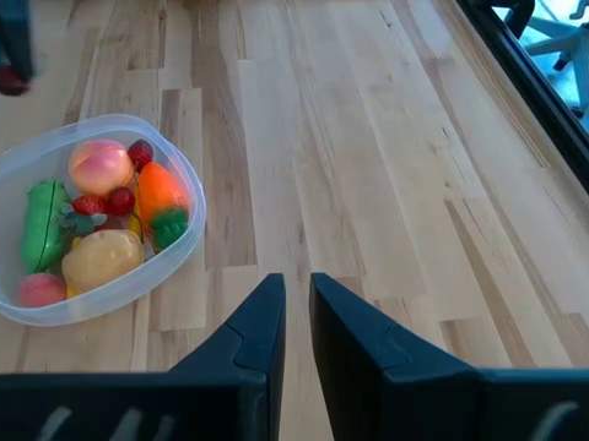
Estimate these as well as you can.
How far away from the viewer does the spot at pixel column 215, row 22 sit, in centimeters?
~52.9 cm

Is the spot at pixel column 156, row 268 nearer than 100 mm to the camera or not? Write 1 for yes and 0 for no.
0

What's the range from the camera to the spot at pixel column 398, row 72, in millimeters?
~492 mm

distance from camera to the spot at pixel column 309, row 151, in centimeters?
~40.7 cm

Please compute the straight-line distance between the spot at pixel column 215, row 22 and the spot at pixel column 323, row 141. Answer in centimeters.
~25.7 cm

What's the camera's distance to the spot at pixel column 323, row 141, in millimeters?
~416 mm

